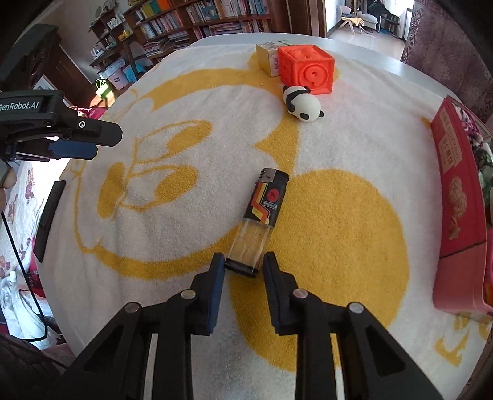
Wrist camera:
Measured across, the lighter at (243, 260) comes to 2.2 centimetres.
distance from the orange cube at (303, 64) to the panda toy at (302, 104) is roughly 5.8 centimetres
